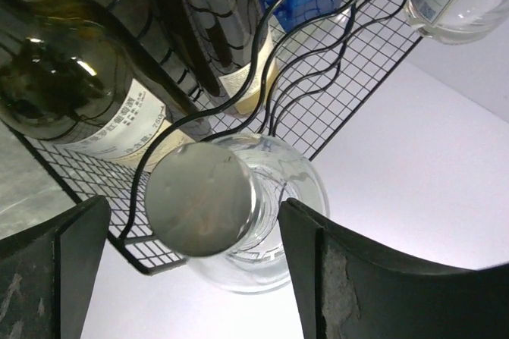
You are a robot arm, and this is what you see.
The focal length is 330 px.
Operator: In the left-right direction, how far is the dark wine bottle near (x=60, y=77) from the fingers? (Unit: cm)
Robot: Left by 5.7cm.
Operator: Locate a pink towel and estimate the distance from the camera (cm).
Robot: This photo doesn't show any pink towel.
